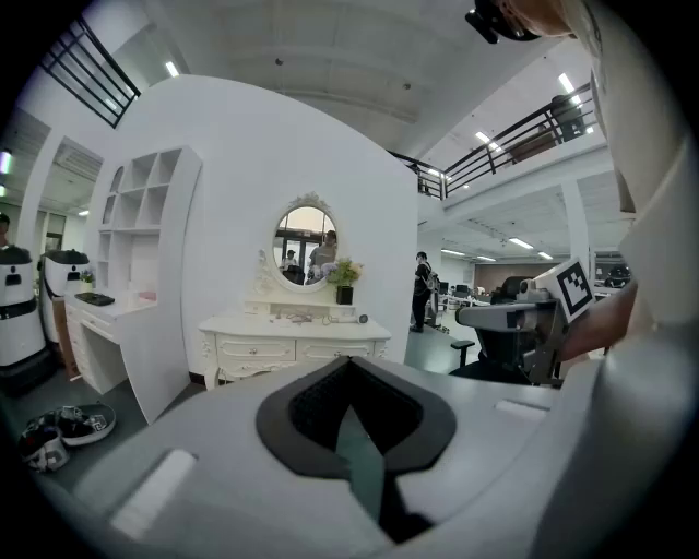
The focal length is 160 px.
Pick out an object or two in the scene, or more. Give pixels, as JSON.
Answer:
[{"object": "oval mirror", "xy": [307, 246]}]

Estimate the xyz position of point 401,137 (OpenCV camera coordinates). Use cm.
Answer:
(114.5, -313.4, 294.5)

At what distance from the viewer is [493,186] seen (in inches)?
82.94

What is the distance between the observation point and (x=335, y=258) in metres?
1.220

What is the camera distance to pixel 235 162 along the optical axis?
1.003 m

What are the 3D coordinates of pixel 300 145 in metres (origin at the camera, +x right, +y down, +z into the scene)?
(-0.403, -1.071, 1.106)

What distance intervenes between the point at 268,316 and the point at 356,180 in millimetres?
1215

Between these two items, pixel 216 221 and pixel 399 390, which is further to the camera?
pixel 216 221

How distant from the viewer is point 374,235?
129.4 centimetres

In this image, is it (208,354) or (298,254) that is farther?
(298,254)

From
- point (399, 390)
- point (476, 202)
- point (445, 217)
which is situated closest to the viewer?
point (399, 390)

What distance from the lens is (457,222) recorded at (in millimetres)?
3398

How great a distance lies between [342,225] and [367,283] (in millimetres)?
491

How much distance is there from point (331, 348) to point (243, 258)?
88.1cm

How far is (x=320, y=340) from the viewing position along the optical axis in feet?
2.575

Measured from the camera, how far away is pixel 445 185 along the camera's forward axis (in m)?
3.205

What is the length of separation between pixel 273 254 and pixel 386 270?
2.896 ft

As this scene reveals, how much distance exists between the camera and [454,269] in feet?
16.971
